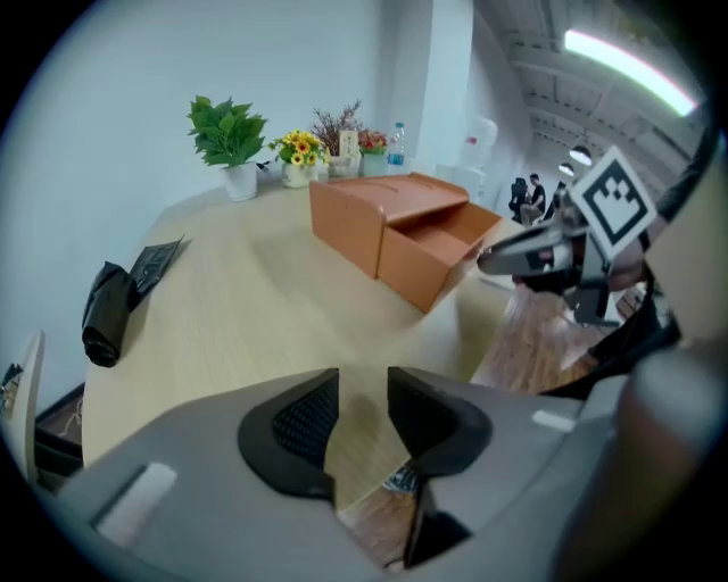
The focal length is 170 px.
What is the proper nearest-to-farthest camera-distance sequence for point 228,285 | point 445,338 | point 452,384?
point 452,384 < point 445,338 < point 228,285

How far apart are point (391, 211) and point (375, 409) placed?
17.1 centimetres

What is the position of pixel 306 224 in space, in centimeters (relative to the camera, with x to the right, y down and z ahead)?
(-10.1, -11.4, 28.8)

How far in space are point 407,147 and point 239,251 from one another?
112.0cm

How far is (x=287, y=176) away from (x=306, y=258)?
419 millimetres

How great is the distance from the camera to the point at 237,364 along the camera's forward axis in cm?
11.4

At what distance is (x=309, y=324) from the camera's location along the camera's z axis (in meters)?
0.148

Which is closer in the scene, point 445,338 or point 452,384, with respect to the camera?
point 452,384

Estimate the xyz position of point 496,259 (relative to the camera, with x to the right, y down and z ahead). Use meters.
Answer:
(0.149, -0.032, 0.163)

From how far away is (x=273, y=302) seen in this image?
161 mm

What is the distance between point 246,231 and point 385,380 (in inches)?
12.54

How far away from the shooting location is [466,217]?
27.3 centimetres

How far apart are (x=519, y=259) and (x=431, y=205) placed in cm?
12.0

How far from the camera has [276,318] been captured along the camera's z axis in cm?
14.8

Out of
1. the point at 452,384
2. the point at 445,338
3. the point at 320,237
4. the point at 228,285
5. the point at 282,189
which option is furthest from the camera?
the point at 282,189

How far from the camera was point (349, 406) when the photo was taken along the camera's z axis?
10.4 centimetres

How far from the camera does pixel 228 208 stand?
355 millimetres

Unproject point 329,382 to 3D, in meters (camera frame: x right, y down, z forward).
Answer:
(-0.019, 0.052, 0.086)

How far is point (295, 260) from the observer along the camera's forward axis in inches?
8.32

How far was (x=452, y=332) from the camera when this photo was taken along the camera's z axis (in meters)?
0.152

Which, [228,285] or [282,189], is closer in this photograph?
[228,285]

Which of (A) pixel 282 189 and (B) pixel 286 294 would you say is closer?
(B) pixel 286 294

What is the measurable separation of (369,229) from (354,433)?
0.172 metres
